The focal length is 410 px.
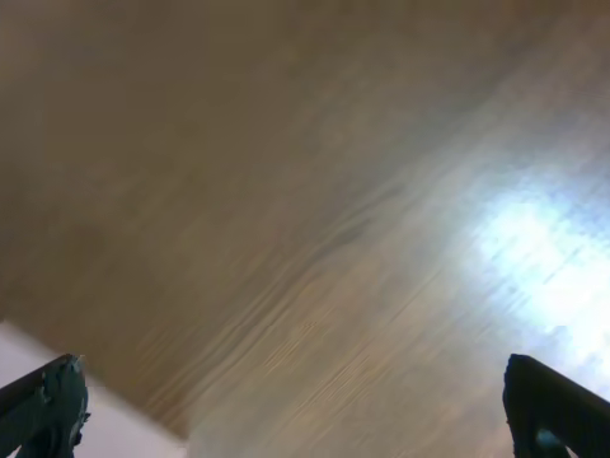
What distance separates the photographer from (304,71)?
32.0 centimetres

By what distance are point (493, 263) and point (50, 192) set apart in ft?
1.21

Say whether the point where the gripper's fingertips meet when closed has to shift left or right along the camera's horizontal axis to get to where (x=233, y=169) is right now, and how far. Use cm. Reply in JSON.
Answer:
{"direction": "left", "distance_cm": 5.2}

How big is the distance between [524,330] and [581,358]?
64mm

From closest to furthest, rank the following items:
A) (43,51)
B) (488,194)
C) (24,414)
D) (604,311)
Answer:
(24,414)
(43,51)
(488,194)
(604,311)

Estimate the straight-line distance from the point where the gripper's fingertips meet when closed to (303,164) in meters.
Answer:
0.25

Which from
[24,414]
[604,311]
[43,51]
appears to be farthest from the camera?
[604,311]

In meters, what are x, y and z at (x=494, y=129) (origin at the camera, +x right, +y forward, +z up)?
(0.155, 0.344, 0.082)

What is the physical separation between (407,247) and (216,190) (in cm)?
16.4

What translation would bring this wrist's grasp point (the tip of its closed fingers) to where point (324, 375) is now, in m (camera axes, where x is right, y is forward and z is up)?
(0.022, 0.264, -0.093)

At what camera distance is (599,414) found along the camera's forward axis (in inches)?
2.75

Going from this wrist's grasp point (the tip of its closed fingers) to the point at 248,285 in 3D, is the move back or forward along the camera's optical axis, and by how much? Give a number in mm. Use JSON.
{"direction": "forward", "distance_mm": 244}

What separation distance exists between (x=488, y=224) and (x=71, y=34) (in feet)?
1.19

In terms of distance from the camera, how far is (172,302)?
334 millimetres

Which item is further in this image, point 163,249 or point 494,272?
point 494,272

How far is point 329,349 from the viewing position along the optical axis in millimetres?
356

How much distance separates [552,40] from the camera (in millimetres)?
339

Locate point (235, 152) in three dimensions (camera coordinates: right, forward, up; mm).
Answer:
(-55, 322, 60)

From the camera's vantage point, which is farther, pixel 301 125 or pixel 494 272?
pixel 494 272

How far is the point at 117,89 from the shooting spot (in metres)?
0.30

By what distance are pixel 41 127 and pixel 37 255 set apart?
99 millimetres

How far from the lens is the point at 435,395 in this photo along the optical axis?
374 millimetres

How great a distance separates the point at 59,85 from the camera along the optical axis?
11.81 inches

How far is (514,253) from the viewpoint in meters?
0.36

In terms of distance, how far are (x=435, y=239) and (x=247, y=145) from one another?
17.4 centimetres

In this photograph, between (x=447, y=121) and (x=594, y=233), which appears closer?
(x=447, y=121)

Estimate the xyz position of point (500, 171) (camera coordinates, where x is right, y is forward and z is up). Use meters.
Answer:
(0.162, 0.350, 0.048)
